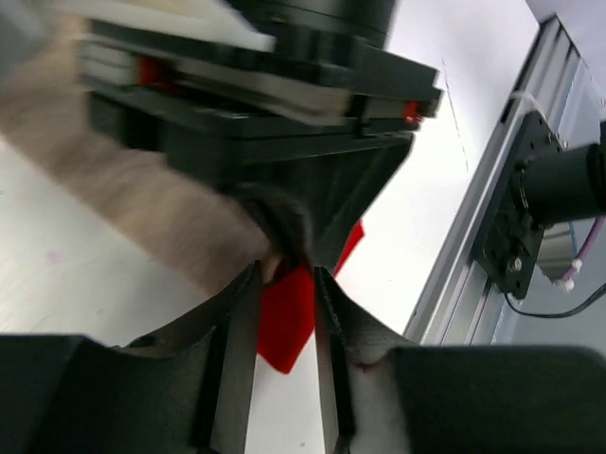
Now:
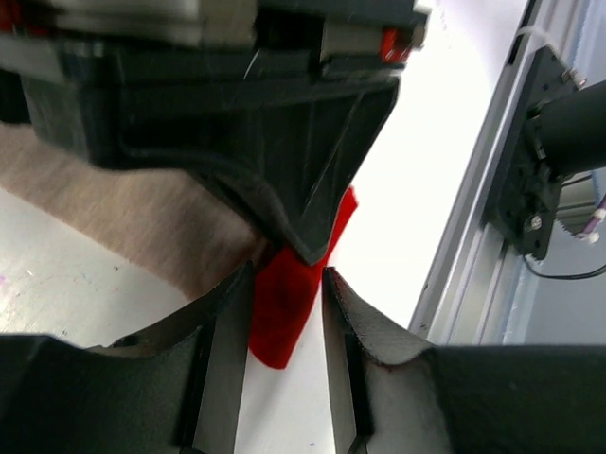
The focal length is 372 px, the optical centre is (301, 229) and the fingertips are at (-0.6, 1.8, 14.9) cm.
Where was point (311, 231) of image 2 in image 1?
[325, 253]
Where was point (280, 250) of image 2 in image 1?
[296, 267]
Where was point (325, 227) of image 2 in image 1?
[336, 251]
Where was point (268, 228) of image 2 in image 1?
[292, 247]
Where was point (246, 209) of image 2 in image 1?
[278, 230]
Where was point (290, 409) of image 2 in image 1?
[289, 411]
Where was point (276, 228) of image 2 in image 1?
[300, 248]
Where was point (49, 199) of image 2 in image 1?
[103, 203]
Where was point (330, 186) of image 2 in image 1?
[346, 217]
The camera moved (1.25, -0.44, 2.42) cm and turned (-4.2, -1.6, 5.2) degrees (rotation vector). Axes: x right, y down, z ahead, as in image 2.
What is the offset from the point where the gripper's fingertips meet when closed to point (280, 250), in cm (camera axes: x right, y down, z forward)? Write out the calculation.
In image 1: (296, 267)
Lens distortion: small
Corrected for the turn = (296, 267) rotated by (4.2, 1.6, -5.2) degrees = (309, 239)
Parallax in x = 309 - 280 = 29 px
Pixels from centre = 309 - 301 = 8 px
Depth = (focal length × move right - pixels from centre × move ahead) / parallax = (372 × 1.25 - 8 × 2.42) / 29 = (465 - 19.36) / 29 = 445.64 / 29 = 15.4 cm
Right of the camera = (x - centre x) × depth / focal length = (280 - 301) × 15.4 / 372 = -0.9 cm
Down from the camera = (y - centre y) × depth / focal length = (250 - 229) × 15.4 / 372 = 0.9 cm
Offset = (right, down, depth) - fingertips = (-0.9, 0.9, 15.4) - (-0.6, 1.8, 14.9) = (-0.3, -0.9, 0.5) cm
Between the fingers? maybe
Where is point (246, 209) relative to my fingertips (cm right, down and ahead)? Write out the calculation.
In image 1: (278, 230)
Lens distortion: small
Corrected for the turn = (278, 230) rotated by (4.2, 1.6, -5.2) degrees = (287, 204)
Parallax in x = 287 - 246 = 41 px
Pixels from centre = 287 - 301 = -14 px
Depth = (focal length × move right - pixels from centre × move ahead) / parallax = (372 × 1.25 - (-14) × 2.42) / 41 = (465 - (-33.88)) / 41 = 498.88 / 41 = 12.2 cm
Right of the camera = (x - centre x) × depth / focal length = (246 - 301) × 12.2 / 372 = -1.8 cm
Down from the camera = (y - centre y) × depth / focal length = (209 - 229) × 12.2 / 372 = -0.7 cm
Offset = (right, down, depth) - fingertips = (-1.8, -0.7, 12.2) - (-0.6, 1.8, 14.9) = (-1.2, -2.5, -2.7) cm
Between the fingers? no
